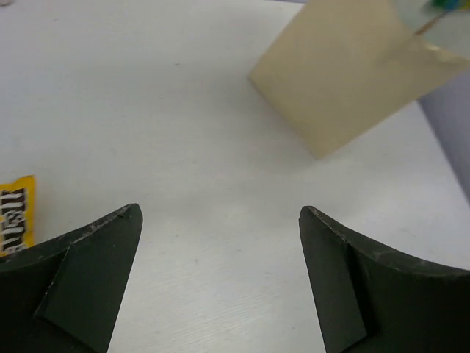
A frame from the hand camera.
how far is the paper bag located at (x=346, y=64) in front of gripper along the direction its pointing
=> 280 millimetres.
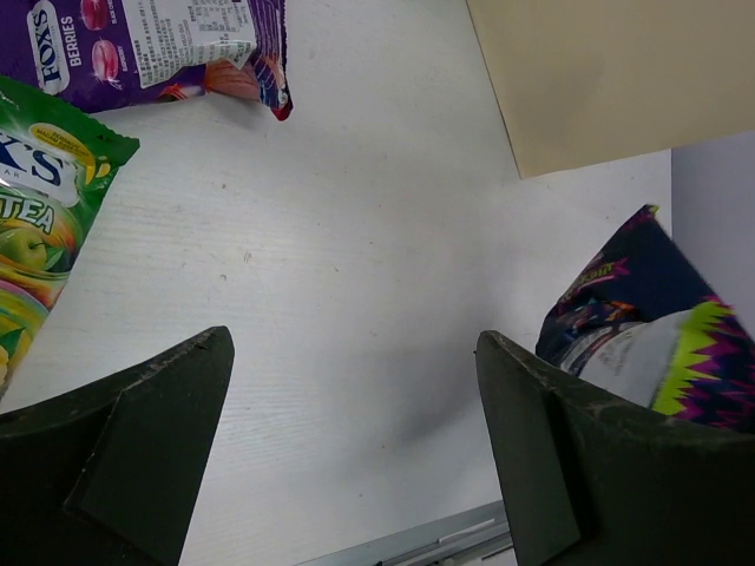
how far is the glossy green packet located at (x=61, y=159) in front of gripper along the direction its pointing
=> 104 millimetres.
